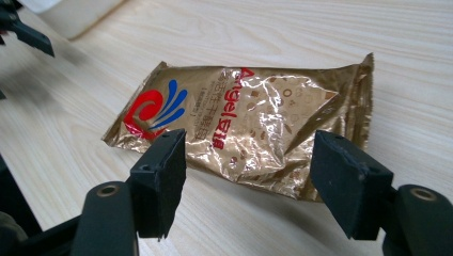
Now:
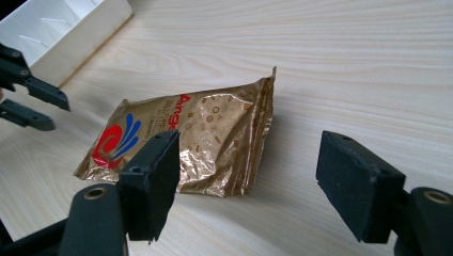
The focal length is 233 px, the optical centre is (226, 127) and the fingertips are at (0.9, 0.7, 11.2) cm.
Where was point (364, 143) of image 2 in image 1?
out of view
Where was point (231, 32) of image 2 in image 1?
[292, 5]
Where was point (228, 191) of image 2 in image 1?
[304, 193]
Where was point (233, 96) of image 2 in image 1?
[311, 80]
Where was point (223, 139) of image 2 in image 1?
[296, 129]
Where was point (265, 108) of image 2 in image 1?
[357, 101]
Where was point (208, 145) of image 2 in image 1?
[276, 133]
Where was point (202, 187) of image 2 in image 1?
[268, 181]
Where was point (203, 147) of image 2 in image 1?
[270, 135]
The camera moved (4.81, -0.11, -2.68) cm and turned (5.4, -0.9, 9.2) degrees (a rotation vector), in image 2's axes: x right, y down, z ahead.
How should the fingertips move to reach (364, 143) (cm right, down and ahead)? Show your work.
In image 1: out of view, so can't triangulate
Estimated depth: about 15.2 cm
Right of the camera = (x - centre x) * depth / focal length = (364 - 226) * 15.2 / 233 = 9.0 cm
Down from the camera = (y - centre y) * depth / focal length = (143 - 127) * 15.2 / 233 = 1.0 cm
Offset = (right, down, depth) - fingertips = (9.0, 1.0, 15.2) - (0.9, 0.7, 11.2) = (8.1, 0.3, 4.0) cm
Between the fingers? no
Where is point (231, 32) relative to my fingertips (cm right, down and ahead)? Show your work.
In image 1: (292, 5)
Lens distortion: small
With the camera's turn undone = (292, 5) rotated by (-5.4, 0.9, -9.2) degrees = (275, 23)
Shift in x = 275 - 231 = 44 px
Pixels from centre = 275 - 226 = 49 px
Depth = (focal length * move right - pixels from centre * move ahead) / shift = (233 * 4.81 - 49 * (-2.68)) / 44 = (1120.73 - (-131.32)) / 44 = 1252.05 / 44 = 28.5 cm
Right of the camera = (x - centre x) * depth / focal length = (231 - 226) * 28.5 / 233 = 0.6 cm
Down from the camera = (y - centre y) * depth / focal length = (32 - 127) * 28.5 / 233 = -11.6 cm
Offset = (right, down, depth) - fingertips = (0.6, -11.6, 28.5) - (0.9, 0.7, 11.2) = (-0.3, -12.3, 17.3) cm
Between the fingers? no
